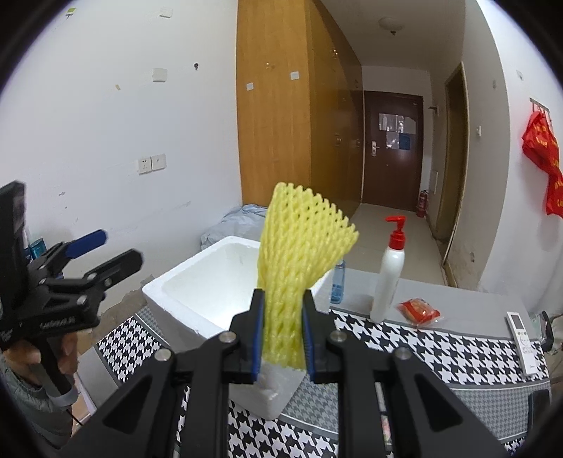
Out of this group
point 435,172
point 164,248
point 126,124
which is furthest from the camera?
point 435,172

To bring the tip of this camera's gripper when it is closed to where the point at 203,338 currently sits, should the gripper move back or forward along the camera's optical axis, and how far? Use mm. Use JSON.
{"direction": "forward", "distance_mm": 32}

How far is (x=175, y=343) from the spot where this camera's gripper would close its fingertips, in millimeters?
185

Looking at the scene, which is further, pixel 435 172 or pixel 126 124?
pixel 435 172

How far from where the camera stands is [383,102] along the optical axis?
9.222 feet

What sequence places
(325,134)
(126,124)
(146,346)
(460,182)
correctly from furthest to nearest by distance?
(460,182)
(325,134)
(126,124)
(146,346)

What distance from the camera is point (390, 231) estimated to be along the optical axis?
255.7cm

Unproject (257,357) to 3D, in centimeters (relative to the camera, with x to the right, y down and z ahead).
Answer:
(-0.9, 4.2, 6.9)

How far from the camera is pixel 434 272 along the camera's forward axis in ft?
5.54

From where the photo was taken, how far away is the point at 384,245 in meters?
2.22

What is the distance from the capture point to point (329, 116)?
1.53 m

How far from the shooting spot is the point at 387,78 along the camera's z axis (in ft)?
8.42

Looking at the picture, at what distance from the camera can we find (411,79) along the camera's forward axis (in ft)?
7.74

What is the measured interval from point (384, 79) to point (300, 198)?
13.257 ft

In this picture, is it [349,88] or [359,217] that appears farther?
[359,217]

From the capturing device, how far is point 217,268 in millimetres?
313

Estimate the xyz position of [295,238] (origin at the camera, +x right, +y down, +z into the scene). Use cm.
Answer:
(0.8, -0.1, 12.7)

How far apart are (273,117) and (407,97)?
290.4cm

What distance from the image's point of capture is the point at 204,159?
129.1 centimetres

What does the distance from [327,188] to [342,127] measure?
0.77 meters

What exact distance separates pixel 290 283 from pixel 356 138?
10.357ft

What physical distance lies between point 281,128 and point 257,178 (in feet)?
1.42

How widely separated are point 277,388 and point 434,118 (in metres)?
3.85

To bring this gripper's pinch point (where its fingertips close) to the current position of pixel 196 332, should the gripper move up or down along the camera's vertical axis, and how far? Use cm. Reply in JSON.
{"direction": "down", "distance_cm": 4.4}

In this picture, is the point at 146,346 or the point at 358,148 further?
the point at 358,148

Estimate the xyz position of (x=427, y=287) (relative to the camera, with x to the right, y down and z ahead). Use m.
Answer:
(0.358, 0.117, 0.433)

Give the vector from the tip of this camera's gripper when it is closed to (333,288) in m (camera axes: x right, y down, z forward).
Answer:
(0.103, 0.061, 0.290)
